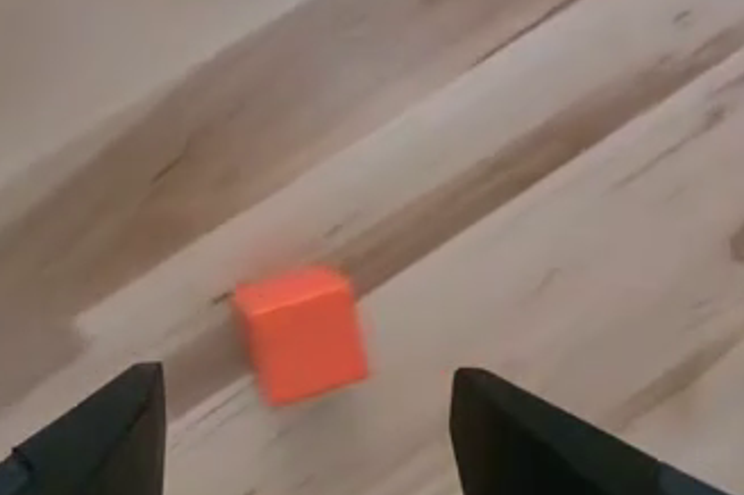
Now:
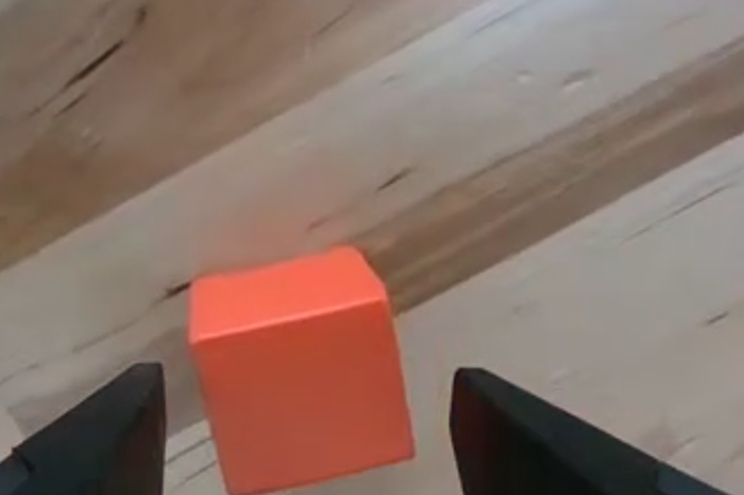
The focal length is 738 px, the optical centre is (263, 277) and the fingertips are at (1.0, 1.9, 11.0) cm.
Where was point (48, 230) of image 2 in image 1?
[141, 267]
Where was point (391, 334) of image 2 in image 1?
[353, 311]
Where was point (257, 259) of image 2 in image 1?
[266, 276]
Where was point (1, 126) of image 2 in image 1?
[111, 208]
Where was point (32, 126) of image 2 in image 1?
[129, 208]
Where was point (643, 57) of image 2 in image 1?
[472, 149]
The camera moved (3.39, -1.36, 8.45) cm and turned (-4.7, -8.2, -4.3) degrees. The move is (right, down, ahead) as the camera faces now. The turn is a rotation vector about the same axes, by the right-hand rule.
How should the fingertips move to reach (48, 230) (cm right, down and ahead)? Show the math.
In image 1: (141, 267)
Lens distortion: small
With the camera's turn undone = (141, 267) rotated by (4.7, 8.2, 4.3) degrees = (251, 202)
Shift in x = 251 − 48 = 203 px
Pixels from centre = 251 − 263 = -12 px
Depth = (focal length × move right − pixels from centre × move ahead) ÷ shift = (738 × 3.39 − (-12) × 8.45) ÷ 203 = (2501.82 − (-101.4)) ÷ 203 = 2603.22 ÷ 203 = 12.8 cm
Right of the camera = (x − centre x) × depth ÷ focal length = (48 − 263) × 12.8 ÷ 738 = -3.7 cm
Down from the camera = (y − centre y) × depth ÷ focal length = (230 − 277) × 12.8 ÷ 738 = -0.8 cm
Offset = (right, down, depth) − fingertips = (-3.7, -0.8, 12.8) − (1.0, 1.9, 11.0) = (-4.7, -2.7, 1.8) cm
Between the fingers? no
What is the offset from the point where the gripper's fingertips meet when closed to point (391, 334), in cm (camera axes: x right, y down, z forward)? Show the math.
In image 1: (353, 311)
Lens distortion: small
With the camera's turn undone = (353, 311) rotated by (4.7, 8.2, 4.3) degrees = (462, 261)
Shift in y = 261 − 334 = -73 px
Pixels from centre = 261 − 277 = -16 px
Depth = (focal length × move down − pixels from centre × move ahead) ÷ shift = (738 × (-1.36) − (-16) × 8.45) ÷ (-73) = (-1003.68 − (-135.2)) ÷ (-73) = -868.48 ÷ (-73) = 11.9 cm
Right of the camera = (x − centre x) × depth ÷ focal length = (391 − 263) × 11.9 ÷ 738 = 2.1 cm
Down from the camera = (y − centre y) × depth ÷ focal length = (334 − 277) × 11.9 ÷ 738 = 0.9 cm
Offset = (right, down, depth) − fingertips = (2.1, 0.9, 11.9) − (1.0, 1.9, 11.0) = (1.1, -1.0, 0.9) cm
Between the fingers? maybe
